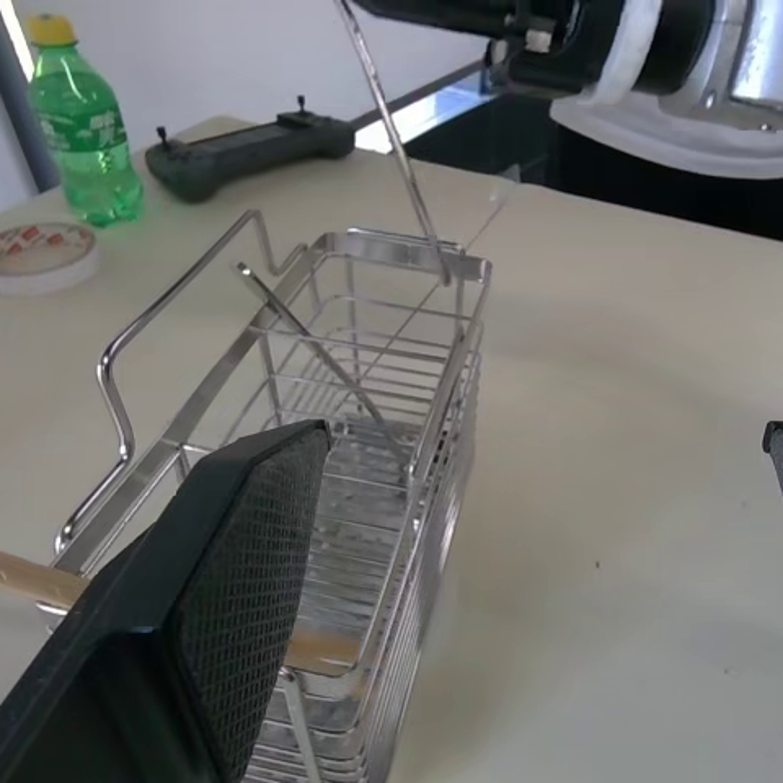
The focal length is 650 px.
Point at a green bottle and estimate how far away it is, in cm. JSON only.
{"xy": [84, 123], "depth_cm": 52.3}
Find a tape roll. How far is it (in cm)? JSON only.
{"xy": [35, 255], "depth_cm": 51.9}
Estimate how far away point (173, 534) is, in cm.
6.4
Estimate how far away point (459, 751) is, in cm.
26.3
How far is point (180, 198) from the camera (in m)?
0.619
